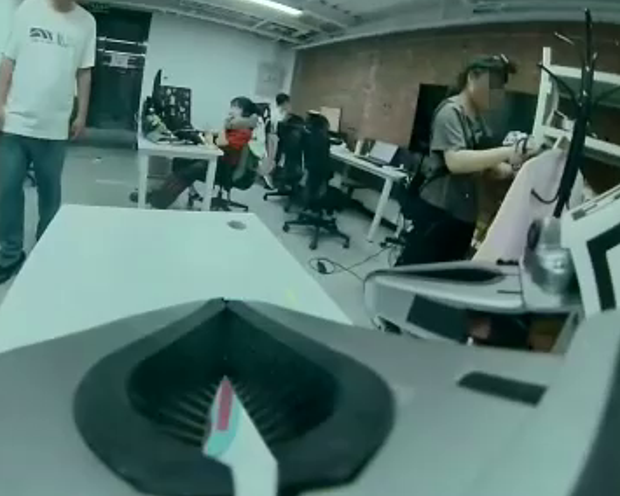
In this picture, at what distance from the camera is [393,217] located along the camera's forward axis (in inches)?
143.62

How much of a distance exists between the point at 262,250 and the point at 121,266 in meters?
0.353

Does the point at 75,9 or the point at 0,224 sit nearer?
the point at 75,9

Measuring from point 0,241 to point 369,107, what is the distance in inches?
179.52

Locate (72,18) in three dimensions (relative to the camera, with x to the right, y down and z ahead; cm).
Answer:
(-112.0, -110.6, 60.6)

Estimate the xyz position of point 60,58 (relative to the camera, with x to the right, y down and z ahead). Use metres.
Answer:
(-1.190, -0.889, 0.670)

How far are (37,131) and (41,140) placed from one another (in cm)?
7.2

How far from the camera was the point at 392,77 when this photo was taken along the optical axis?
3376 millimetres

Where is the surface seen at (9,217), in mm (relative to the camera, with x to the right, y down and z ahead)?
(-1653, -40, 879)

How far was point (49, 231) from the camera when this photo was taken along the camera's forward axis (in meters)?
0.431

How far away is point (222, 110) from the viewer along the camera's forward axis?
15.871 ft

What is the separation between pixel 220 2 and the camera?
2.876 m

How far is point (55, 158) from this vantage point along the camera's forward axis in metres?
0.960

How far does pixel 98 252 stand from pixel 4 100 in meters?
1.222

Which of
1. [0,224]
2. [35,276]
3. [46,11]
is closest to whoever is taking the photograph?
[35,276]

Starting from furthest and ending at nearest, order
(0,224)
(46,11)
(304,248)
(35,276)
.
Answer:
(304,248)
(0,224)
(46,11)
(35,276)

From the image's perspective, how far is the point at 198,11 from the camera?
10.391 feet

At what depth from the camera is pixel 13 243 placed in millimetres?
960

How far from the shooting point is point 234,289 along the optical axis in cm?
53.8

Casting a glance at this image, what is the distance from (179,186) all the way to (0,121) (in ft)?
5.007

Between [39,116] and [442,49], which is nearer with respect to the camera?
[39,116]

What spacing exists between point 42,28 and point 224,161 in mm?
1710

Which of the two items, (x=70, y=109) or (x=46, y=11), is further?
(x=70, y=109)
